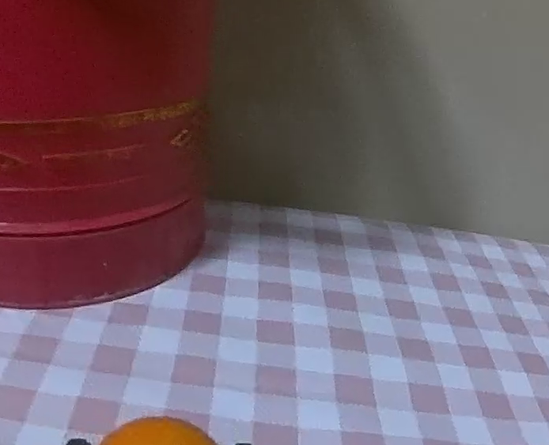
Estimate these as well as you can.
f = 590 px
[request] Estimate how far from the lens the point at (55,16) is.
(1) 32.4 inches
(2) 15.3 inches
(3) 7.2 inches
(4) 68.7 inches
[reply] 3
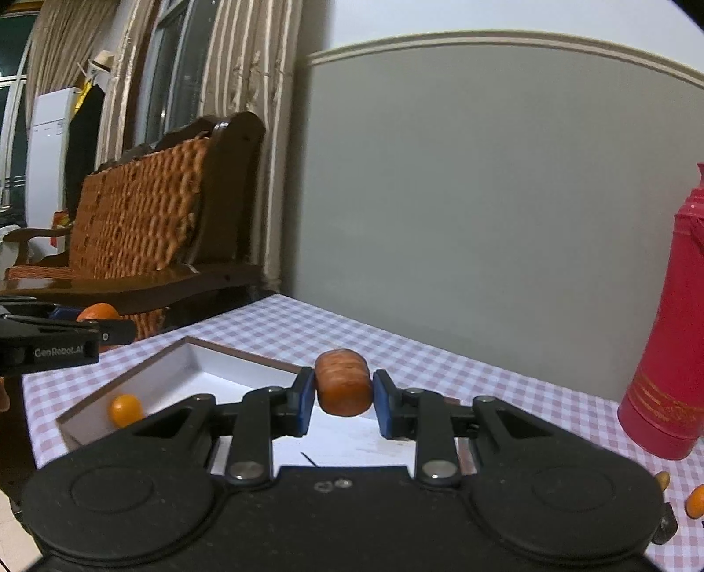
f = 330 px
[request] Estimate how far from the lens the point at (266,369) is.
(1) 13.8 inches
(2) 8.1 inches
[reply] 1
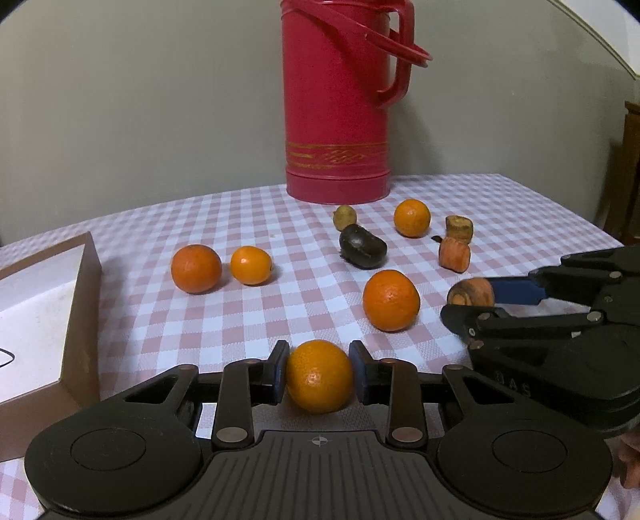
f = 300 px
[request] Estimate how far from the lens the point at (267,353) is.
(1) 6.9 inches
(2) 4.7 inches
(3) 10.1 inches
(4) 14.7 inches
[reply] 1
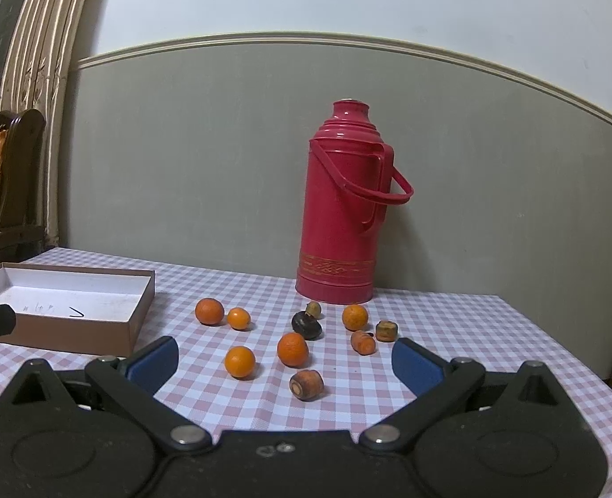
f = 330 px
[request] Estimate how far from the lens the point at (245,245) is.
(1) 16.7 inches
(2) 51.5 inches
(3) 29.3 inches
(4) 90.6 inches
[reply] 3
